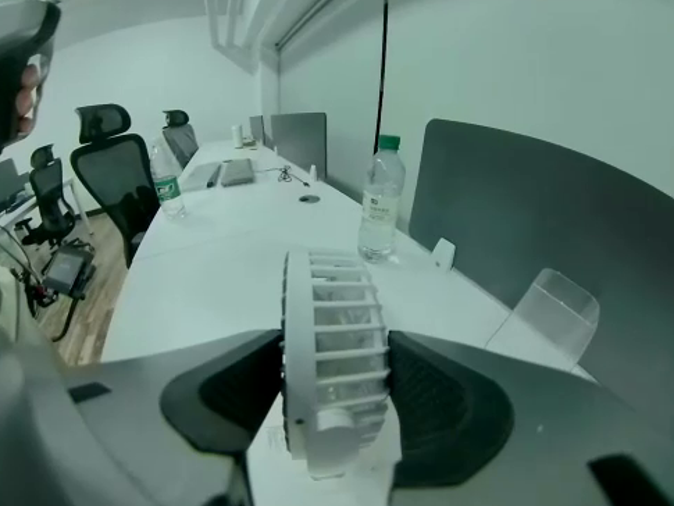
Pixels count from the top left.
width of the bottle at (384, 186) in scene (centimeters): 6
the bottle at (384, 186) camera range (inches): 12
